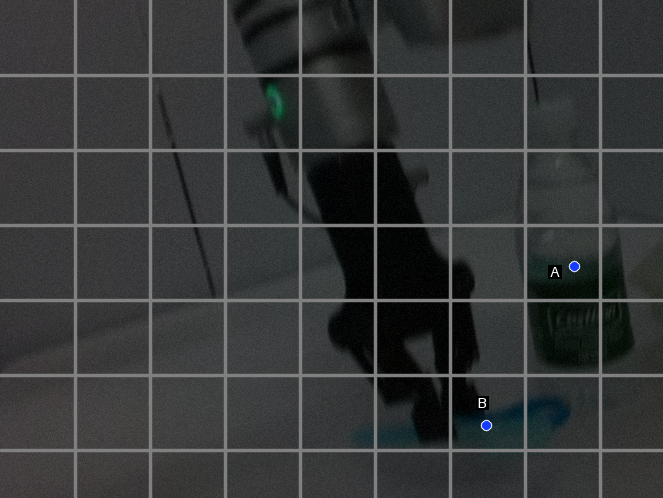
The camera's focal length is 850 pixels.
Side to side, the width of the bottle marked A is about 5.8 cm.
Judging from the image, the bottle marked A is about 17.6 cm long.
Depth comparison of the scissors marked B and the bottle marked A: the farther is the bottle.
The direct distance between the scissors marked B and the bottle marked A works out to 11.7 cm.
